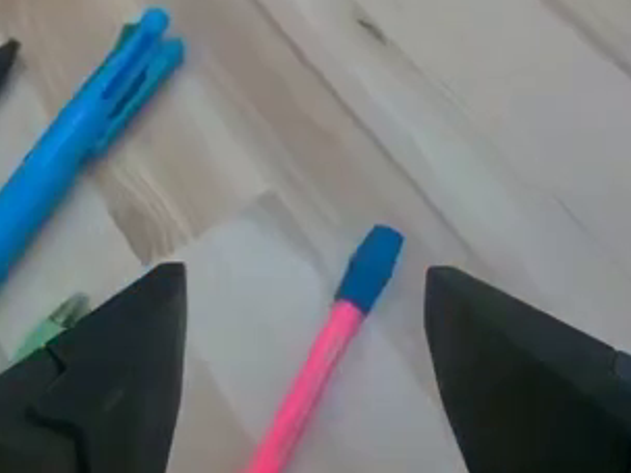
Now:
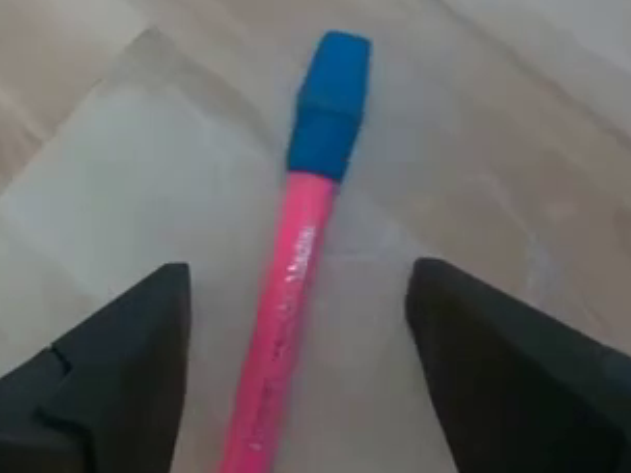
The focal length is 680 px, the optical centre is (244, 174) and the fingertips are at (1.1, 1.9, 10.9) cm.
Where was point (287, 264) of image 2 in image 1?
[321, 358]
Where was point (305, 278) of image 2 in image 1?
[330, 370]
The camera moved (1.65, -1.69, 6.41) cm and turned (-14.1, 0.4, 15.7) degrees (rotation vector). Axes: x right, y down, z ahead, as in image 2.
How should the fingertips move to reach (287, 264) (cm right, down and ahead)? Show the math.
In image 1: (321, 358)
Lens distortion: small
With the camera's turn undone = (321, 358) rotated by (14.1, -0.4, -15.7) degrees = (337, 162)
Disparity in y = 162 - 264 = -102 px
Pixels from centre = 162 - 174 = -12 px
Depth = (focal length · move down - pixels from centre · move ahead) / disparity = (680 · (-1.69) - (-12) · 6.41) / (-102) = (-1149.2 - (-76.92)) / (-102) = -1072.28 / (-102) = 10.5 cm
Right of the camera = (x - centre x) · depth / focal length = (287 - 244) · 10.5 / 680 = 0.7 cm
Down from the camera = (y - centre y) · depth / focal length = (264 - 174) · 10.5 / 680 = 1.4 cm
Offset = (right, down, depth) - fingertips = (0.7, 1.4, 10.5) - (1.1, 1.9, 10.9) = (-0.4, -0.5, -0.4) cm
Between the fingers? yes
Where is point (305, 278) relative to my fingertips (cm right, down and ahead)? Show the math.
In image 1: (330, 370)
Lens distortion: small
With the camera's turn undone = (330, 370) rotated by (14.1, -0.4, -15.7) degrees = (348, 171)
Disparity in y = 171 - 278 = -107 px
Pixels from centre = 171 - 174 = -3 px
Depth = (focal length · move down - pixels from centre · move ahead) / disparity = (680 · (-1.69) - (-3) · 6.41) / (-107) = (-1149.2 - (-19.23)) / (-107) = -1129.97 / (-107) = 10.6 cm
Right of the camera = (x - centre x) · depth / focal length = (305 - 244) · 10.6 / 680 = 1.0 cm
Down from the camera = (y - centre y) · depth / focal length = (278 - 174) · 10.6 / 680 = 1.6 cm
Offset = (right, down, depth) - fingertips = (1.0, 1.6, 10.6) - (1.1, 1.9, 10.9) = (-0.1, -0.3, -0.3) cm
Between the fingers? yes
